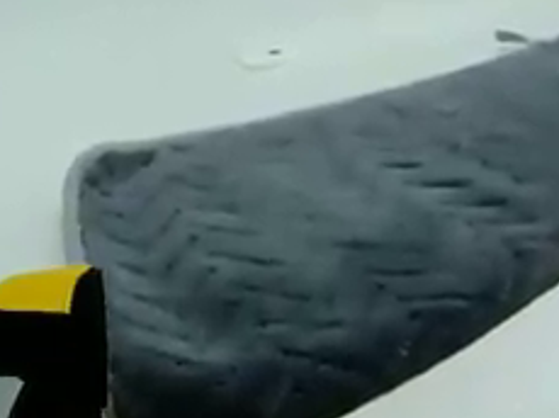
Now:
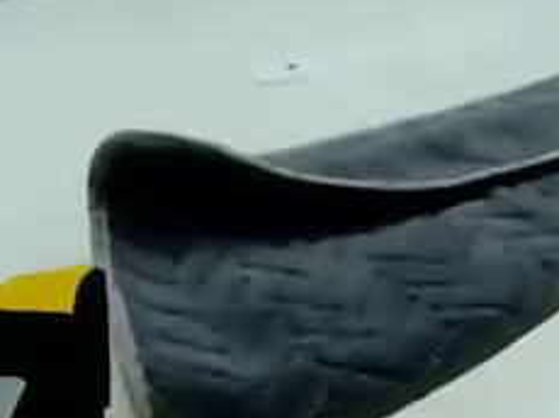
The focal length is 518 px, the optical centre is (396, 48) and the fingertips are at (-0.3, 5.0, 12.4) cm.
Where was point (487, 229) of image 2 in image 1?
[460, 217]
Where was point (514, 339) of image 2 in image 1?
[486, 329]
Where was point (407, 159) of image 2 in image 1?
[384, 143]
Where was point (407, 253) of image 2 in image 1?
[378, 241]
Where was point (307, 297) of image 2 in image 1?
[275, 286]
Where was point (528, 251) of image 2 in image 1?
[500, 239]
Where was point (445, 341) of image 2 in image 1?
[412, 332]
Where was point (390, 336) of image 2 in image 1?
[357, 326]
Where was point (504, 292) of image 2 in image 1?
[474, 282]
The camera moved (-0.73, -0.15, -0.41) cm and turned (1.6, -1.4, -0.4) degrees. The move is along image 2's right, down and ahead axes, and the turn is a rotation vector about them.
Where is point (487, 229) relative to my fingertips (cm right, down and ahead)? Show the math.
Same point in image 1: (460, 217)
Lens distortion: too large to triangulate
Depth ≈ 20.8 cm
Right of the camera ≈ 3.9 cm
Down from the camera ≈ 7.7 cm
Offset = (right, down, depth) - fingertips = (3.9, 7.7, 20.8) - (-0.3, 5.0, 12.4) = (4.2, 2.7, 8.4) cm
Between the fingers? no
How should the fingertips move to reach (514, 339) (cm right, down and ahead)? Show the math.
Same point in image 1: (486, 329)
Lens distortion: too large to triangulate
Depth ≈ 15.9 cm
Right of the camera ≈ 4.2 cm
Down from the camera ≈ 10.3 cm
Offset = (right, down, depth) - fingertips = (4.2, 10.3, 15.9) - (-0.3, 5.0, 12.4) = (4.5, 5.3, 3.5) cm
Between the fingers? no
